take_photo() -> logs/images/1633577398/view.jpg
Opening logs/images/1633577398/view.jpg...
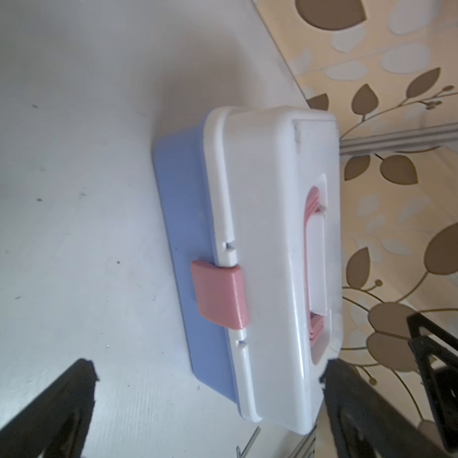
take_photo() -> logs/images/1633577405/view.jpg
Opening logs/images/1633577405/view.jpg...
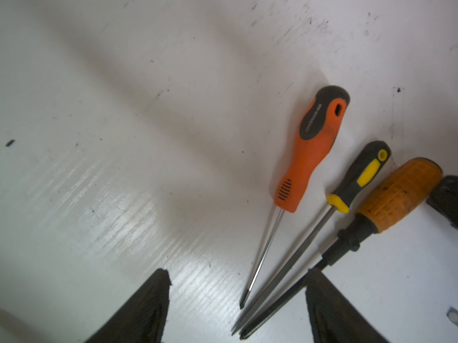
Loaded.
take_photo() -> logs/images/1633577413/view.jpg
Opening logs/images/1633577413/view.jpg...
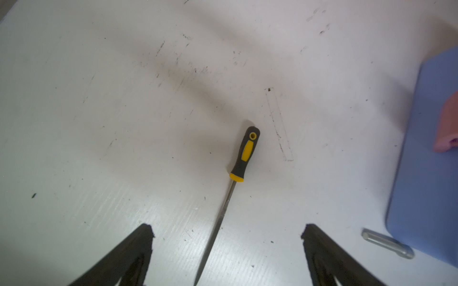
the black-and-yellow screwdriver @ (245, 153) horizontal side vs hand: right
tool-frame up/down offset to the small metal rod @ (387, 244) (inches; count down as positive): +4.4
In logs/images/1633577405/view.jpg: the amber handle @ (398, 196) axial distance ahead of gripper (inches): 2.1
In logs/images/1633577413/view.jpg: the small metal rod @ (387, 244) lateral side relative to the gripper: right
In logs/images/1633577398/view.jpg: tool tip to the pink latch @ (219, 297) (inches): 4.4
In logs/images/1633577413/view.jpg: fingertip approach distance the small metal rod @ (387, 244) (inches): 2.5
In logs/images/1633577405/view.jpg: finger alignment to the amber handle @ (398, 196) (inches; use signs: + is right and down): (+4.7, -0.4)
